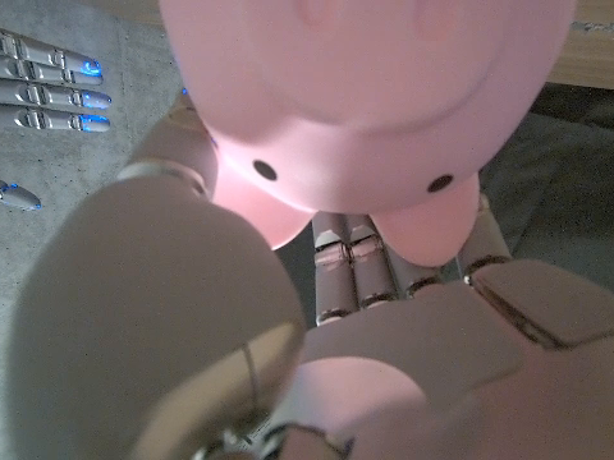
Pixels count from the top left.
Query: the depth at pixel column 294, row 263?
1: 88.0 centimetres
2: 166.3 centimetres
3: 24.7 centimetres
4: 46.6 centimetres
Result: 1: 88.0 centimetres
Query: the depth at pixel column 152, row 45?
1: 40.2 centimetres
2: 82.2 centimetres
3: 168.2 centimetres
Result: 2: 82.2 centimetres
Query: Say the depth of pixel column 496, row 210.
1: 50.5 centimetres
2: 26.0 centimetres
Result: 1: 50.5 centimetres
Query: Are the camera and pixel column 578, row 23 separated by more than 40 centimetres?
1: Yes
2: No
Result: 2: No
